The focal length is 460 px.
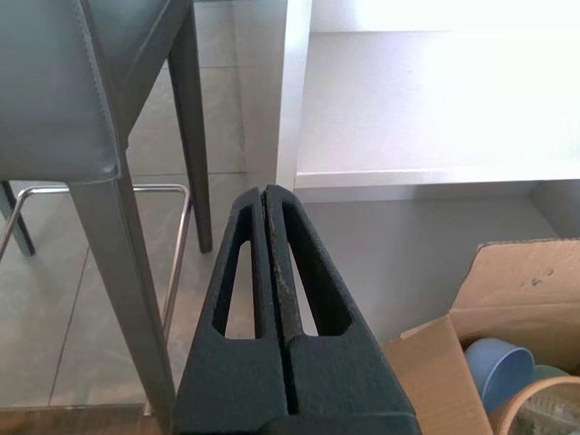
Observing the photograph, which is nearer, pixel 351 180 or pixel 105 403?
pixel 351 180

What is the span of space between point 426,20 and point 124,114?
1.638ft

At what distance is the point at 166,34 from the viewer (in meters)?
0.463

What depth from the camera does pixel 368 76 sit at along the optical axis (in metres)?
0.554

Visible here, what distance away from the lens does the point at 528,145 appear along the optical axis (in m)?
0.474

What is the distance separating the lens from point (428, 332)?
23.90 inches

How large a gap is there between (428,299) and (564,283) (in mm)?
194

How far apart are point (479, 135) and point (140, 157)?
2.906 feet

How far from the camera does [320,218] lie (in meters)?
0.859

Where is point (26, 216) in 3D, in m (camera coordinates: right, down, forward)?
(-0.597, -0.001, 0.961)

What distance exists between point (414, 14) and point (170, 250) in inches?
23.97

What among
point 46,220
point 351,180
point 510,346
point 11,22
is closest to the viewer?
point 11,22

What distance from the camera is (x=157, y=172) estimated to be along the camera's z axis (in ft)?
3.628

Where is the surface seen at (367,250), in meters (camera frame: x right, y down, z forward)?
(0.129, 0.056, 0.804)

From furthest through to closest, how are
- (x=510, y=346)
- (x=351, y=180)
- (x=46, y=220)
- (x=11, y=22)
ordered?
(x=46, y=220) > (x=510, y=346) > (x=351, y=180) > (x=11, y=22)

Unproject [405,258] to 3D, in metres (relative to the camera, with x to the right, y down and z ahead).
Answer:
(0.190, 0.069, 0.796)

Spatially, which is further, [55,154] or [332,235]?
[332,235]

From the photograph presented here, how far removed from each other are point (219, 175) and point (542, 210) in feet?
2.211

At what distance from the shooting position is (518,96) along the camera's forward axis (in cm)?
53.7

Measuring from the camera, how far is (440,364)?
1.877 ft

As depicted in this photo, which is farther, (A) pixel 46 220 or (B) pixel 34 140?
(A) pixel 46 220

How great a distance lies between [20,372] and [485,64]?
831 mm

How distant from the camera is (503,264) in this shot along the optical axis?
0.550m
